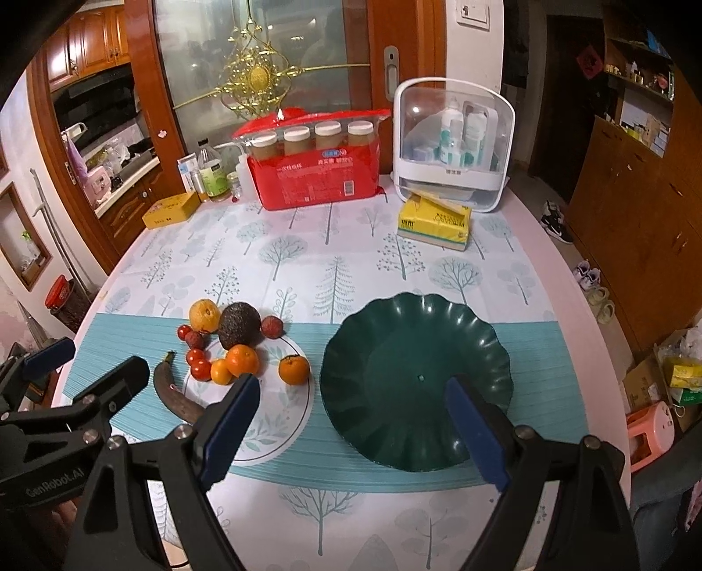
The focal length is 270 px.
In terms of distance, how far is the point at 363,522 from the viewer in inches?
8.44

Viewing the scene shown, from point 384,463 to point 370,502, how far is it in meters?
0.054

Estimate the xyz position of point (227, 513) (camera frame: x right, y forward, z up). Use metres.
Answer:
(-0.147, 0.216, -0.248)

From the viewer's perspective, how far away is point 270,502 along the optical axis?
0.754 feet

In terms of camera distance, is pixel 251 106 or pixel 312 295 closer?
pixel 312 295

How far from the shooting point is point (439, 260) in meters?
0.452

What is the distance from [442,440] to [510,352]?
6.51 inches

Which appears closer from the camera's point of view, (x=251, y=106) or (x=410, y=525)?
(x=410, y=525)

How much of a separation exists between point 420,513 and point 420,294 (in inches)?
12.15

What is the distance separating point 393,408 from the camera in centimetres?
29.3

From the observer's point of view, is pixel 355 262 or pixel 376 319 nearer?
pixel 376 319

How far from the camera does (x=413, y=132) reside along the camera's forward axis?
46.1cm

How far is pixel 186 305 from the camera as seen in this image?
425 mm

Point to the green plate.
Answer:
[417, 377]

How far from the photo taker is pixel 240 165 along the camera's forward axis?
583 mm

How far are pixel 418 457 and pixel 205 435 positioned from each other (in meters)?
0.240

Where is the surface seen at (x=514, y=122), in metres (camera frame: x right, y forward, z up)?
(0.318, 0.363, 0.350)

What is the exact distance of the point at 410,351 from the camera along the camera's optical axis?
0.340 m
